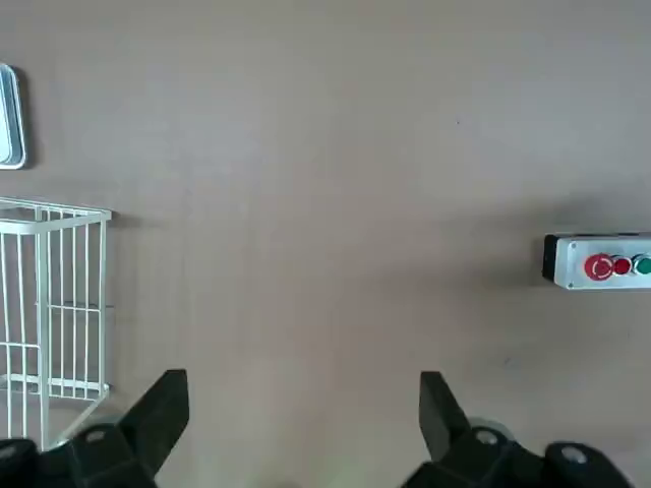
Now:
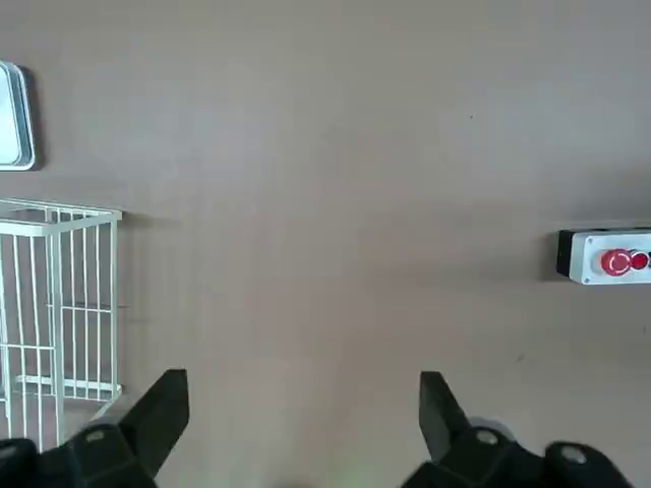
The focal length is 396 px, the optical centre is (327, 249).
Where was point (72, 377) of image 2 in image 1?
[60, 376]
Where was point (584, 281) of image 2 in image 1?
[568, 285]
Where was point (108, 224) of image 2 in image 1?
[98, 223]
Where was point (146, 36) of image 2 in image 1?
[139, 38]
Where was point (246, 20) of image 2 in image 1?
[237, 25]
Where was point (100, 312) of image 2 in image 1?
[88, 311]
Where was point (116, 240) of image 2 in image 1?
[105, 239]
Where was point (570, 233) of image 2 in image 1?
[555, 238]
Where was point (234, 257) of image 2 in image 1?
[223, 258]
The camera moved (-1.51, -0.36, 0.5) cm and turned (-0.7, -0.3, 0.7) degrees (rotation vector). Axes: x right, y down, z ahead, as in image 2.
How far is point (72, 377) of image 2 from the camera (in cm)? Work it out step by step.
Same point in image 1: (60, 376)
Lens distortion: small
With the camera's turn undone = (60, 376) rotated by (0.7, 0.3, -0.7) degrees = (66, 373)
Parallax in x = 66 - 72 = -6 px, too small to triangulate
Depth ≈ 65.6 cm
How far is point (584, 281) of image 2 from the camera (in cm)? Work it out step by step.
Same point in image 1: (568, 285)
Lens distortion: small
With the camera's turn undone = (568, 285) rotated by (0.7, 0.3, -0.7) degrees = (571, 277)
Parallax in x = 571 - 584 = -13 px
Pixels from centre = 571 - 327 = 244 px
Depth = (focal length · move right - pixels from centre · move ahead) / parallax = (396 · (-1.51) - 244 · 0.5) / (-13) = (-597.96 - 122) / (-13) = -719.96 / (-13) = 55.4 cm
